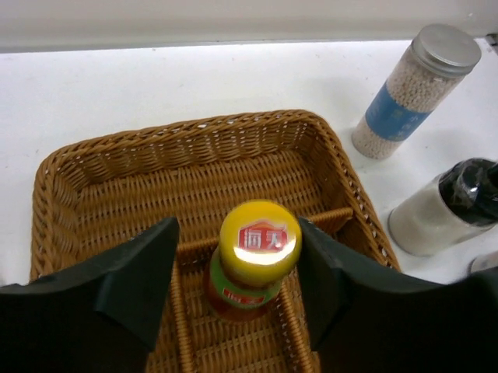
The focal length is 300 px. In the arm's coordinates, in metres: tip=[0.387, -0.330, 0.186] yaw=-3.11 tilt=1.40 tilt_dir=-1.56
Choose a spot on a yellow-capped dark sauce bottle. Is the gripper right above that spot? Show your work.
Yellow-capped dark sauce bottle: at (253, 260)
Where the gripper would land: (233, 224)
Offset right in the image ~ 0.005 m
Offset up in the image ~ -0.026 m
Image right, in the arm's axes = (cos(yaw), sin(yaw)) = (cos(-3.11), sin(-3.11)) = (-1.000, -0.032)
Image up, in the arm's axes = (-sin(yaw), cos(yaw)) = (0.032, -1.000)
Move = offset right * image right + offset up * image up = 0.005 * (-1.000, -0.032) + (-0.026) * (0.032, -1.000) = (-0.006, 0.026) m
New position = tip + move = (0.387, -0.330) + (-0.006, 0.026) = (0.381, -0.304) m
Length of the move = sqrt((-0.006)**2 + 0.026**2) = 0.027 m
Lined up (within 0.02 m)? 0.027 >= 0.02, so no
